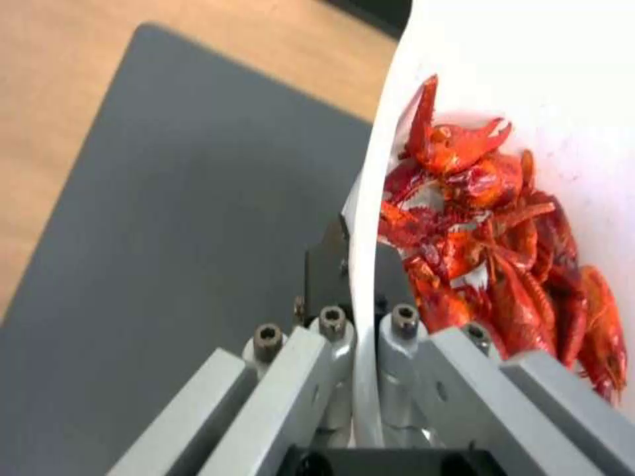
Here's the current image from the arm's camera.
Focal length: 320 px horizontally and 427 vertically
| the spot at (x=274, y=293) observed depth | 272 millimeters. |
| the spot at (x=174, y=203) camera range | 273 millimeters. |
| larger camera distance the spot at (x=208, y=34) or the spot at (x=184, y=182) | The spot at (x=208, y=34). |
